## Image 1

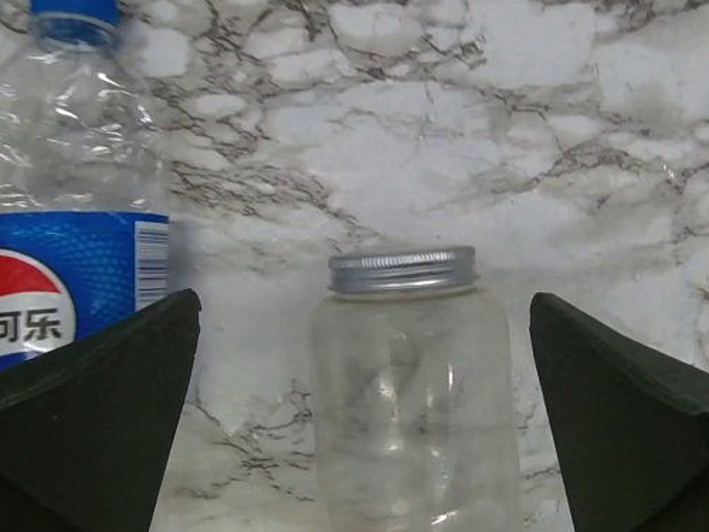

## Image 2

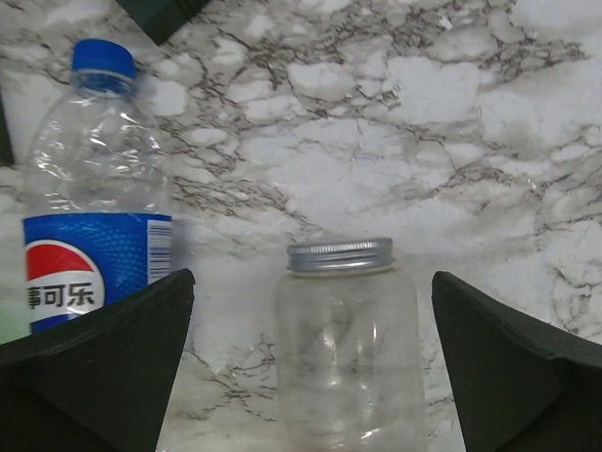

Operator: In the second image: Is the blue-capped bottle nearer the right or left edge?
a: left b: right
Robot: a
